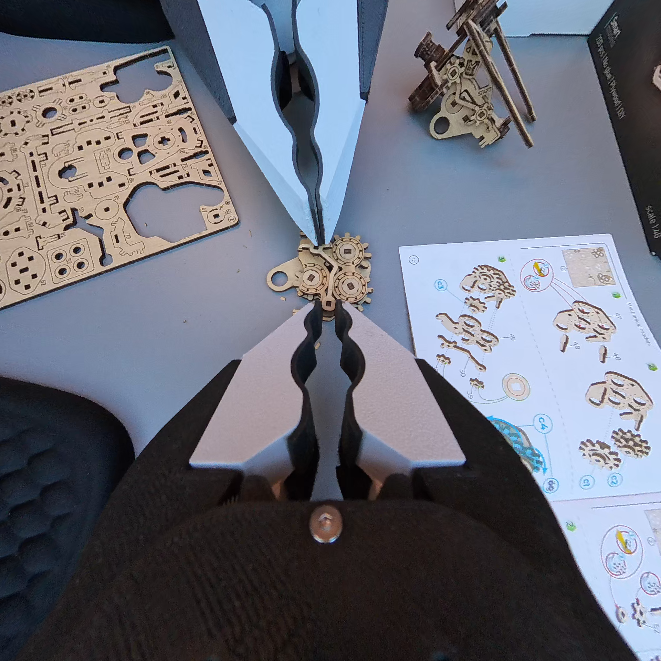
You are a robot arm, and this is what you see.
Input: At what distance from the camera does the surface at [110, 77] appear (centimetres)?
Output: About 20.4 centimetres.
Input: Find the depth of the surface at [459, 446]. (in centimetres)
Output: It's about 6.7 centimetres away.
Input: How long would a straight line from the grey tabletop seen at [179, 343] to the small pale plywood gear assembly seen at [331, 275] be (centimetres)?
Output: It comes to 9.8 centimetres.
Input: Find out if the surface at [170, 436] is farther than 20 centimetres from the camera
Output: no
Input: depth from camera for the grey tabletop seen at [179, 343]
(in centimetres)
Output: Approximately 16.4 centimetres.
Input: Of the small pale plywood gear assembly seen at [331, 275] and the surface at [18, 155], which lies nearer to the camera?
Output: That's the small pale plywood gear assembly seen at [331, 275].
